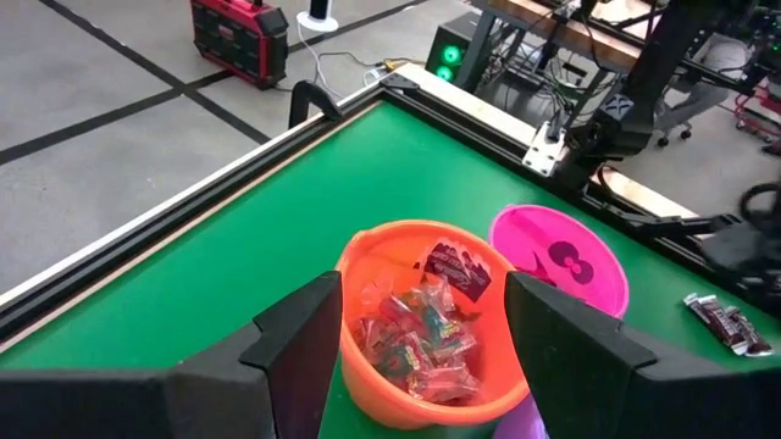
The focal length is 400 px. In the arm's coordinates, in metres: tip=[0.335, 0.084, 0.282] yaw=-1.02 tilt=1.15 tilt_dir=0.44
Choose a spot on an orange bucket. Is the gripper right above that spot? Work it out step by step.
Orange bucket: at (427, 323)
Going straight down, the gripper lands: below the image
Gap right in the image ≈ 0.068 m
Gap up in the image ≈ 0.118 m
Image right, in the arm's axes = (cos(yaw), sin(yaw)) = (cos(-1.02), sin(-1.02)) = (0.523, -0.852)
Image up, in the arm's axes = (-sin(yaw), cos(yaw)) = (0.852, 0.523)
Move = gap right × image right + gap up × image up = 0.068 × (0.523, -0.852) + 0.118 × (0.852, 0.523) = (0.136, 0.004) m
Target = tip + move = (0.335, 0.084) + (0.136, 0.004) = (0.471, 0.088) m
Distance to move = √(0.136² + 0.004²) = 0.136 m
Lined up (within 0.02 m)? 0.136 ≥ 0.02, so no
